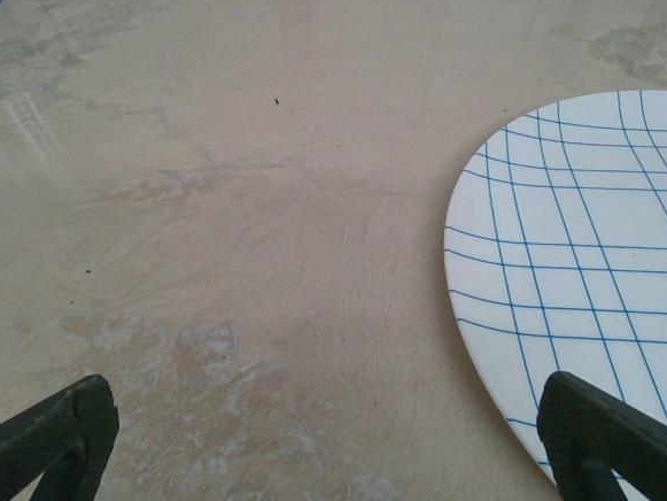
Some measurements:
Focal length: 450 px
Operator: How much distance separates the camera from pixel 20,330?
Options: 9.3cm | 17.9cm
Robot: 17.9cm
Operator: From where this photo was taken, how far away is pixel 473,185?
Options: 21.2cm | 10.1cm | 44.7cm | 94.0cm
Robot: 21.2cm
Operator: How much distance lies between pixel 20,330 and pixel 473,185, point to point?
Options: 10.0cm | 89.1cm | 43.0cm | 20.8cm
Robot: 20.8cm
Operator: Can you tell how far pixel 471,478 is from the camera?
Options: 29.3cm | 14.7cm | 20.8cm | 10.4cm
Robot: 14.7cm
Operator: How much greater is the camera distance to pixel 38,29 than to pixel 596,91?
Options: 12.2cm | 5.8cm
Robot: 5.8cm
